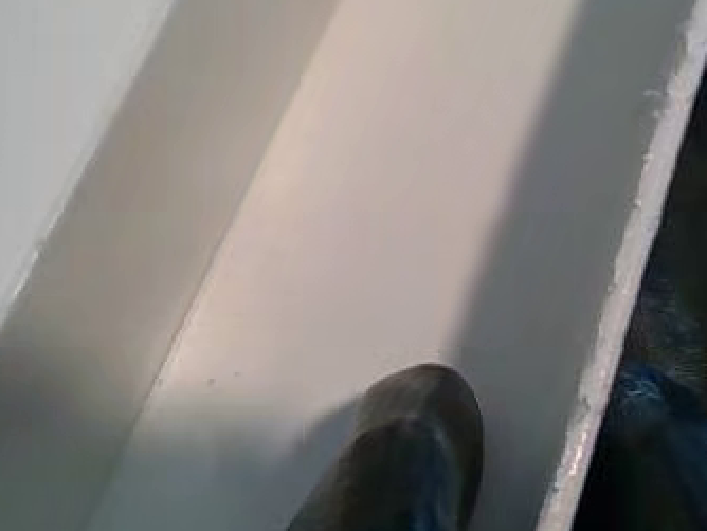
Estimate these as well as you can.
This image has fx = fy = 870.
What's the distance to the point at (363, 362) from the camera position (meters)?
Roughly 0.117 meters.
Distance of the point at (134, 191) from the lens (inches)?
Roughly 4.6 inches.
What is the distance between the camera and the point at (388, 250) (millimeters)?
Roughly 128 millimeters.
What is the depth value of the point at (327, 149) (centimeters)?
Roughly 14.0 centimeters.
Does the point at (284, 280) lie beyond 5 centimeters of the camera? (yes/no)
Yes.
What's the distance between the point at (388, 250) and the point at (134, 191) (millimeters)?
Roughly 36 millimeters.
